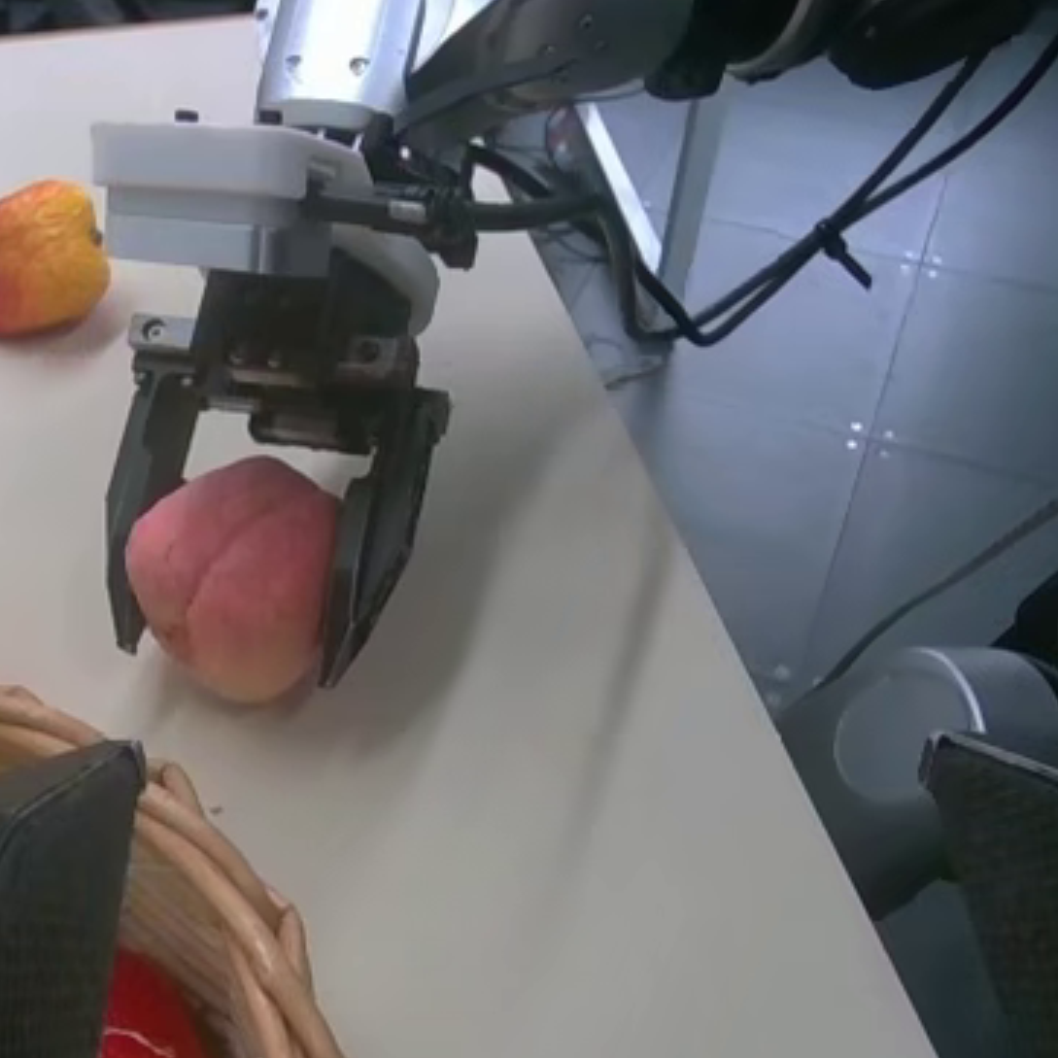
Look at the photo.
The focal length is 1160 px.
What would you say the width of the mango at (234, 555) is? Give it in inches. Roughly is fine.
About 2 in, judging by the image.
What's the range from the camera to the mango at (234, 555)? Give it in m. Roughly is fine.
I'd estimate 0.29 m.
